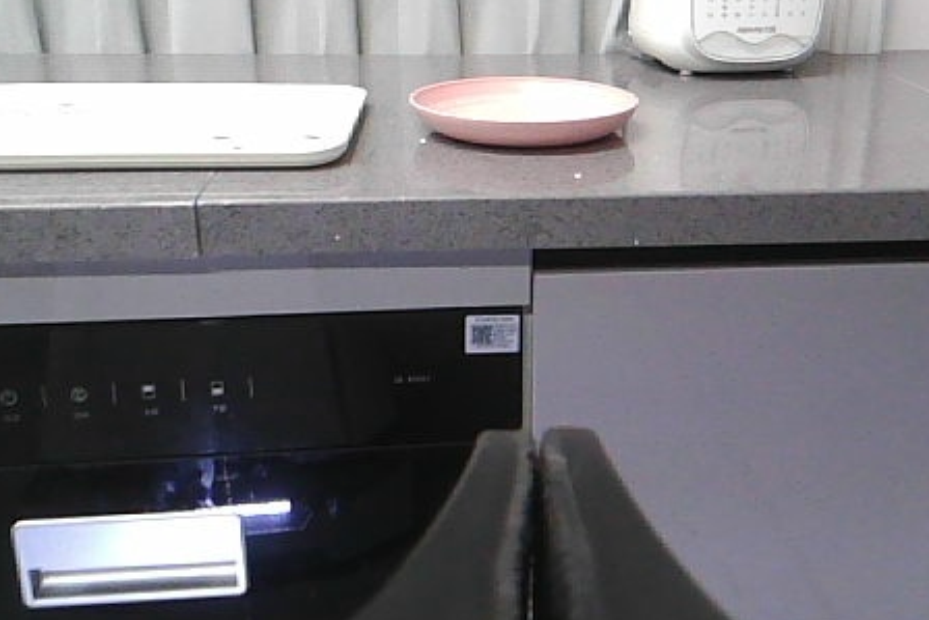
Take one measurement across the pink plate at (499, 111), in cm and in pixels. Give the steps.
Physical size ≈ 17.9 cm
Edges: (419, 111), (631, 111)
Size in the image = 631 − 419 = 212 px
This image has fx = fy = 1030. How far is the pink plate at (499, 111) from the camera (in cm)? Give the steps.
Distance from the camera = focal length × physical size / size in the image = 1030 × 17.9 / 212 = 87.0 cm
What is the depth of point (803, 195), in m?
0.738
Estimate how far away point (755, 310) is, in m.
0.775
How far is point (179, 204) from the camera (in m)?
0.700
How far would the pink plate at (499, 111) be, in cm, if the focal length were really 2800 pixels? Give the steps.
Distance from the camera = focal length × physical size / size in the image = 2800 × 17.9 / 212 = 236.4 cm
